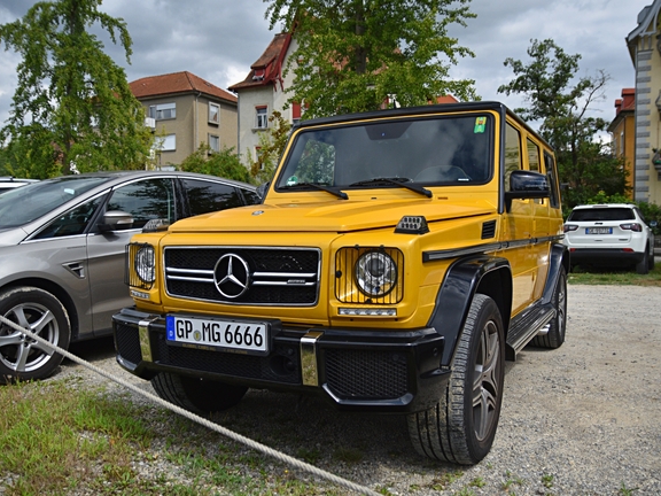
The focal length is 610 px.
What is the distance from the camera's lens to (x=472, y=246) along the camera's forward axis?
10.4 ft

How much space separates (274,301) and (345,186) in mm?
1458

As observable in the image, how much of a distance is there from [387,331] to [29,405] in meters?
2.54

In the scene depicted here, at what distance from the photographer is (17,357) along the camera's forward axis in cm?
446

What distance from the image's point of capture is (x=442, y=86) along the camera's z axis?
14917mm

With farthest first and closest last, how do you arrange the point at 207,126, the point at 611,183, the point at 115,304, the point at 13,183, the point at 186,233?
the point at 207,126, the point at 611,183, the point at 13,183, the point at 115,304, the point at 186,233

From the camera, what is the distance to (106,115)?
18.8 m

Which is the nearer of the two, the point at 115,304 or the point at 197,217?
the point at 197,217

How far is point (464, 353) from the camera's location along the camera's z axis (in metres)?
2.83

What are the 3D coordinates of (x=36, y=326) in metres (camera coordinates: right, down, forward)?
(-2.22, 0.59, 4.55)

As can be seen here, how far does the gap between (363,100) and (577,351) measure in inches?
400

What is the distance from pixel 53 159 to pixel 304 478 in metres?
17.6

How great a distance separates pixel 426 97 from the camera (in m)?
14.8

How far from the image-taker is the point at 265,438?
353 cm

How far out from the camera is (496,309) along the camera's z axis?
3.20 meters

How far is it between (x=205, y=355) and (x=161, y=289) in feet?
1.54

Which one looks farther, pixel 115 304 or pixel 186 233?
pixel 115 304

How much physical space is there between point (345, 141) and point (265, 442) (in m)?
2.12

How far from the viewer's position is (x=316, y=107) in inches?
610

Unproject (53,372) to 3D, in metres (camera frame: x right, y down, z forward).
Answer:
(-2.18, 0.98, 4.75)

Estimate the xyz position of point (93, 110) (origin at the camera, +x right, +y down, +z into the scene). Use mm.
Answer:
(-7291, -4220, 18588)

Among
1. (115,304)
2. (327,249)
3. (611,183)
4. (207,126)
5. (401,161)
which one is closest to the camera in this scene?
(327,249)

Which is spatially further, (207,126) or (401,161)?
(207,126)
